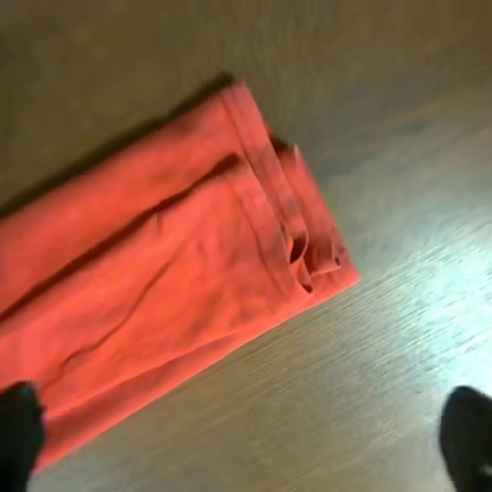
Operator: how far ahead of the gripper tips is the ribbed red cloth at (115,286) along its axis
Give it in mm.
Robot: approximately 155 millimetres
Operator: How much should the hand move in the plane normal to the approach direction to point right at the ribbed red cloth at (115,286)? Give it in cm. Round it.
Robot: 7 centimetres left and 6 centimetres down
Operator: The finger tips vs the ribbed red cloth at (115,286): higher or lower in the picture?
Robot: lower
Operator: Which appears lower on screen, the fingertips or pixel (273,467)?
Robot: pixel (273,467)
